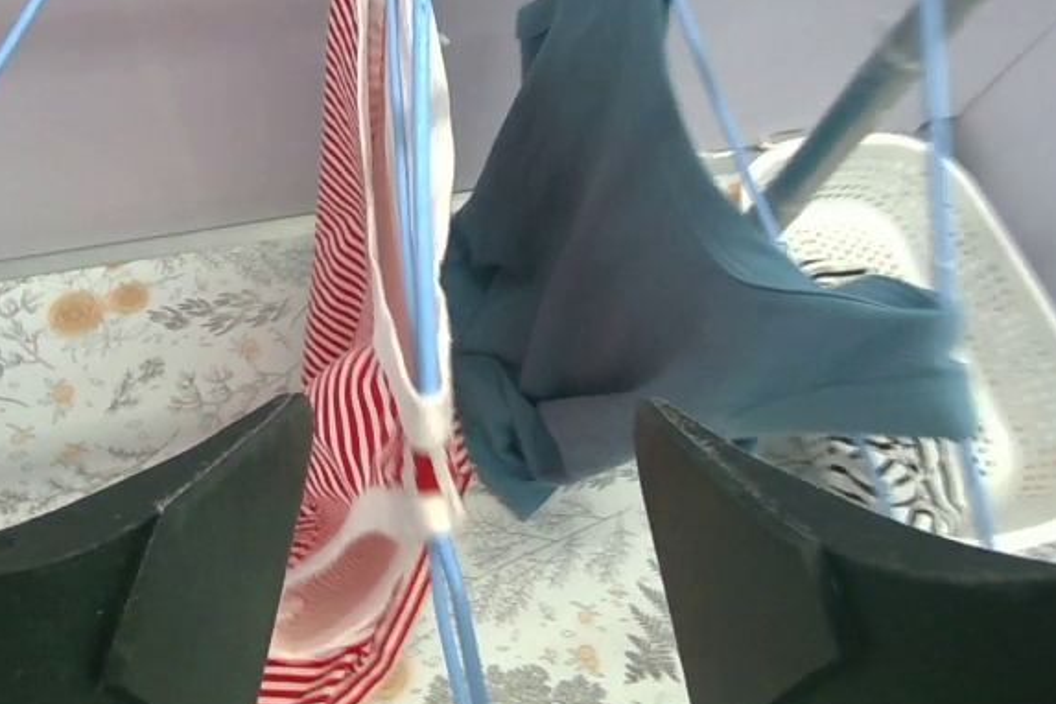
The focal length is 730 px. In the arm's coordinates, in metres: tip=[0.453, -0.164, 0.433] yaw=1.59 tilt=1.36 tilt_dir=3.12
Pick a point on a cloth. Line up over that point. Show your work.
Cloth: pixel (609, 281)
Where the gripper would land: (375, 616)
Offset right in the image ≈ 0.097 m
Offset up in the image ≈ 0.139 m
Image right, in the arm's axes = (cos(yaw), sin(yaw)) = (cos(1.59), sin(1.59)) = (-0.019, 1.000)
Image up, in the arm's axes = (-sin(yaw), cos(yaw)) = (-1.000, -0.019)
Move = offset right * image right + offset up * image up = 0.097 * (-0.019, 1.000) + 0.139 * (-1.000, -0.019) = (-0.141, 0.094) m
Goal = tip + move = (0.453, -0.164) + (-0.141, 0.094) = (0.312, -0.070) m
Distance to move = sqrt((-0.141)^2 + 0.094^2) = 0.169 m
Lined up already (within 0.02 m)? 0.169 >= 0.02, so no
